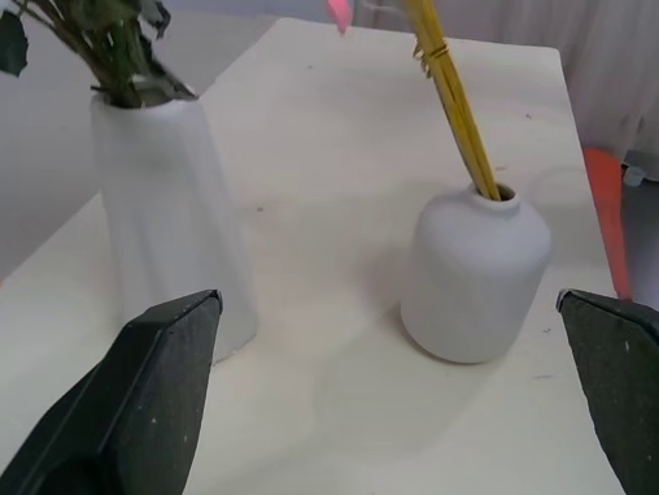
shallower of the point at <650, 491> and the point at <524, 282>: the point at <650, 491>
pixel of the squat vase: <472, 274>
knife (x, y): not visible
tall white vase in frame: yes
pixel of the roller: not in view
range to the point at <509, 395>: 25.9 cm
